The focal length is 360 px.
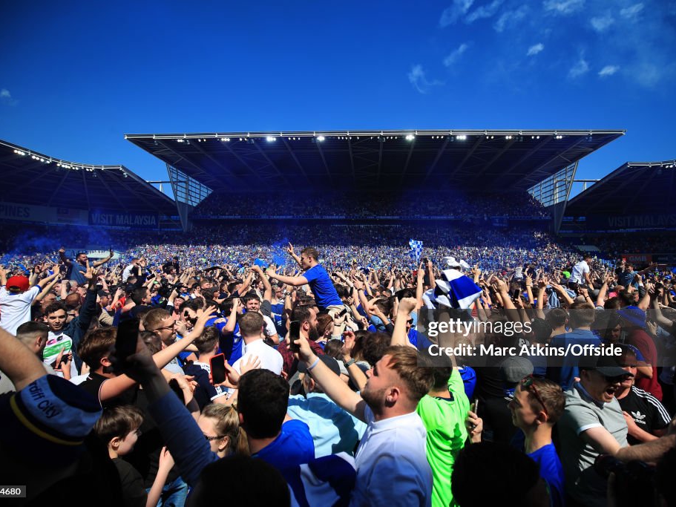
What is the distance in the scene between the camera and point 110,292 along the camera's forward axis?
28.2ft

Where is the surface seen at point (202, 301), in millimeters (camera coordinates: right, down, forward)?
(-1870, 663, 5026)

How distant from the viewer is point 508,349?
3486 mm

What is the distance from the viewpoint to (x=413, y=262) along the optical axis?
30573mm

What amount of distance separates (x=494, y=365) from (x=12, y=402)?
3.44m

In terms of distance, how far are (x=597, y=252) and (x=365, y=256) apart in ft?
73.3

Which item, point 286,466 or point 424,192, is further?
point 424,192

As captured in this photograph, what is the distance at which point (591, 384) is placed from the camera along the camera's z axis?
7.90 feet

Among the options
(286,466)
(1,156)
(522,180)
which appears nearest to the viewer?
(286,466)

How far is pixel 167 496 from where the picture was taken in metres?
2.44

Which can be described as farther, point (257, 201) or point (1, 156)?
point (257, 201)

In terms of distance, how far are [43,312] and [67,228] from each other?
128 feet

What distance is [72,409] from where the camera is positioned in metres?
1.15

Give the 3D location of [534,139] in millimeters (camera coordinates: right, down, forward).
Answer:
(14232, -8224, 26074)

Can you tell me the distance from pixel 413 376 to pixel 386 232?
3470 cm

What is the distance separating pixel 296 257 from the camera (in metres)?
5.57

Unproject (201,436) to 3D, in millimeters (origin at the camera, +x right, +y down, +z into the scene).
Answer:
(-550, 735, 1471)

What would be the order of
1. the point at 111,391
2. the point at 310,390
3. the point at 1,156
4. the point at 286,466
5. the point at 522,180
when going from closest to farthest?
the point at 286,466
the point at 111,391
the point at 310,390
the point at 1,156
the point at 522,180

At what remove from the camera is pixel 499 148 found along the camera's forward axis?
27.8m

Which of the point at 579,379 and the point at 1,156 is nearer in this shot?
the point at 579,379

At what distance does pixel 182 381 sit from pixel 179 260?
3289 cm

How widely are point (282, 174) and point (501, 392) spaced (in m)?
33.0

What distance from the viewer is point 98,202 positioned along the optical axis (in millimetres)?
37645
